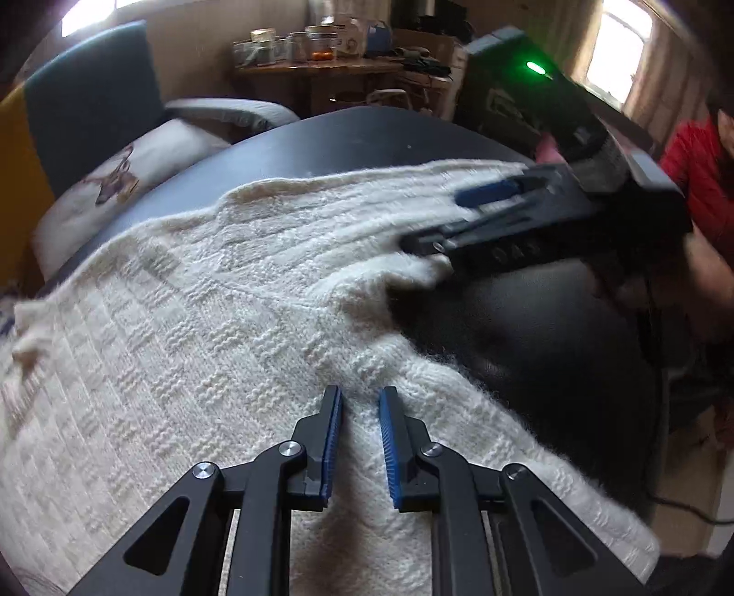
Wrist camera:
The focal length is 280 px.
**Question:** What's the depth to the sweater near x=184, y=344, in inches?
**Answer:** 5.0 inches

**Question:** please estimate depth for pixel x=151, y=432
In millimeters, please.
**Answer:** 100 millimeters

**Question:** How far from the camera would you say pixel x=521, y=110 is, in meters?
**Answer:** 1.664 meters

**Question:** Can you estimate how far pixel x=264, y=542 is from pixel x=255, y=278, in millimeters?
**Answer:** 137 millimeters

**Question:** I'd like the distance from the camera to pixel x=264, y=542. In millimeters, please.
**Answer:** 43 millimeters

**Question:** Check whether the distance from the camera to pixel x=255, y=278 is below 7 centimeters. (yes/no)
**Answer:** no

